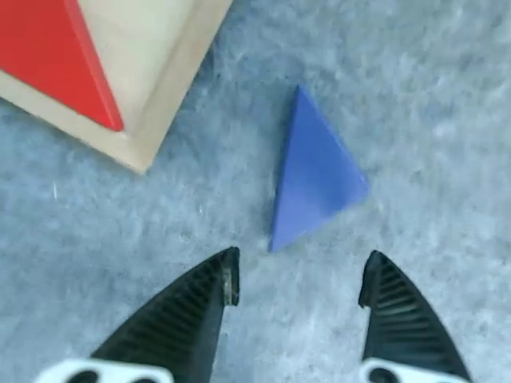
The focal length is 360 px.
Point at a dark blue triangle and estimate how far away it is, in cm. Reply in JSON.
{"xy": [315, 171], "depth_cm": 13.9}
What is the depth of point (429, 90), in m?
0.136
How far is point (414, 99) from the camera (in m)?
0.137
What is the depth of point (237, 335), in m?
0.167
